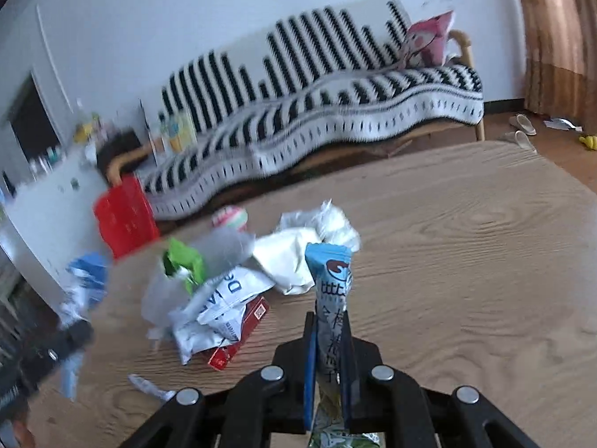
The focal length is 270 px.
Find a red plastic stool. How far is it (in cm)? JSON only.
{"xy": [122, 211], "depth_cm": 91.7}
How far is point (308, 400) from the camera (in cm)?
6.7
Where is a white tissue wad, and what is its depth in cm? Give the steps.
Location: (280, 251)
Opposite edges: (286, 228), (286, 294)
Size in pixels = 294 - 228 = 66 px
Real size ≈ 6.4 cm
Distance = focal length · real size / size in pixels = 270 · 6.4 / 66 = 26.2 cm
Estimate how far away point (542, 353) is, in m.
0.158
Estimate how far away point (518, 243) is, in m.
0.241
